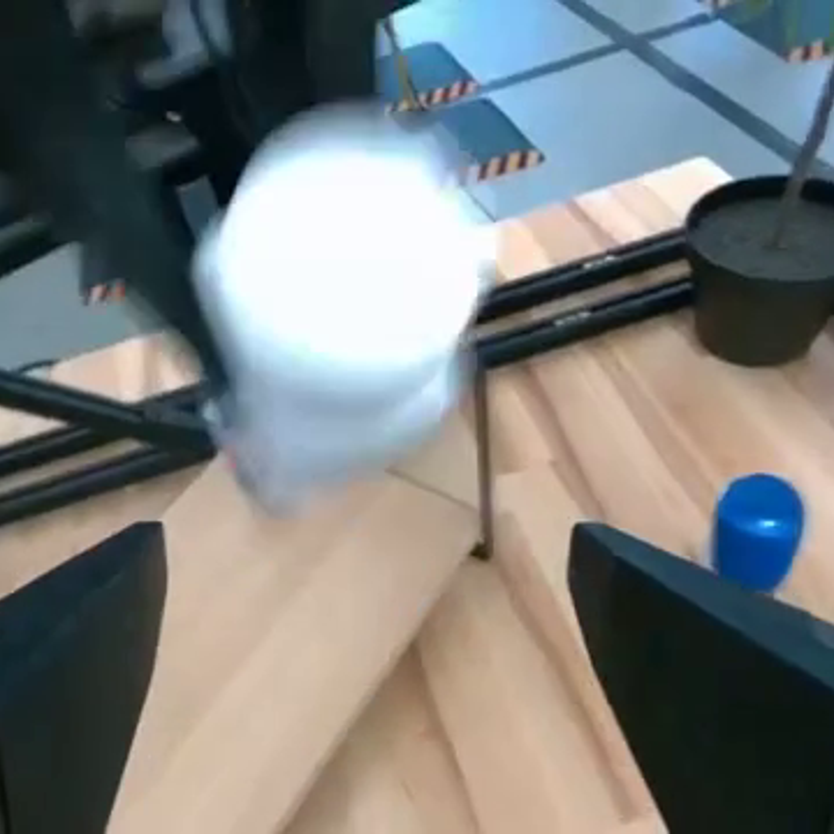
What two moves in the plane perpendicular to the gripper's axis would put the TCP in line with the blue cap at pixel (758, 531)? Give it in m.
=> To line the gripper up with the blue cap at pixel (758, 531) in its own frame, it should move 0.218 metres right and 0.129 metres down.
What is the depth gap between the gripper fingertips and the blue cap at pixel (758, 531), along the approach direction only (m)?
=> In the gripper's forward direction, the gap from the tips to the blue cap at pixel (758, 531) measures 0.238 metres.
